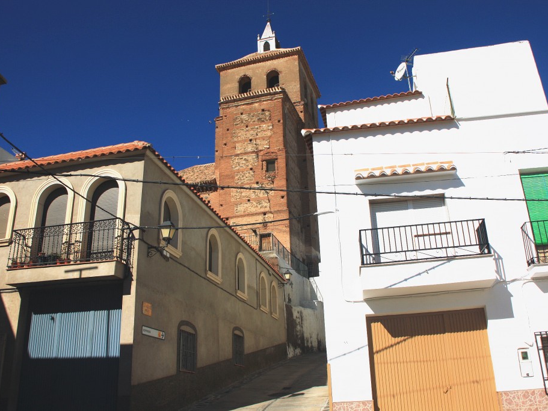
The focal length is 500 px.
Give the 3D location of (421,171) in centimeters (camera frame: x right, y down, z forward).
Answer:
(305, -71, 1040)

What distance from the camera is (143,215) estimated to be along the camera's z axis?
11.3 m

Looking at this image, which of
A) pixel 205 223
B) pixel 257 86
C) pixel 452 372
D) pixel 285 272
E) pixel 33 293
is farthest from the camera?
pixel 257 86

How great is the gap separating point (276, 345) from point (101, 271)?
529 inches

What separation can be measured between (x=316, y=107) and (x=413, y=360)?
126 feet

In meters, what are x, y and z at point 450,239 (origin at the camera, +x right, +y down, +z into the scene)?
(3.56, 0.69, 10.16)

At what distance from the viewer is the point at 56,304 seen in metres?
11.2

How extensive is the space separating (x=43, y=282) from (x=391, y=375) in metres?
7.44

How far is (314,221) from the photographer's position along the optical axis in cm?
3857

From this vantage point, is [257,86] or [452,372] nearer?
[452,372]

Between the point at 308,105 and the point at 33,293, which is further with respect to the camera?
the point at 308,105

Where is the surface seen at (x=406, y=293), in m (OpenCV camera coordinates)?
(2.59, 1.71, 9.78)

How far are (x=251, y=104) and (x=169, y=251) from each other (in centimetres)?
2622

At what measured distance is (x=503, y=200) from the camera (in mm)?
9422

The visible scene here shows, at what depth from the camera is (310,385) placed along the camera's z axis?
1476 cm

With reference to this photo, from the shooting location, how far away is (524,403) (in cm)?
906

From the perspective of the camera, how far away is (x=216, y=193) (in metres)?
36.2

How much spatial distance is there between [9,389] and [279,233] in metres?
23.1

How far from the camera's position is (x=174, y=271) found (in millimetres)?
12683

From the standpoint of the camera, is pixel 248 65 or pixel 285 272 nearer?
pixel 285 272

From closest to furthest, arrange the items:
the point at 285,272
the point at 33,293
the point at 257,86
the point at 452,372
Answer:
the point at 452,372 → the point at 33,293 → the point at 285,272 → the point at 257,86

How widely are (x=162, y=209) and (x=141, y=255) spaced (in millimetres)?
1719

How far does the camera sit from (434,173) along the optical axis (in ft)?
34.3
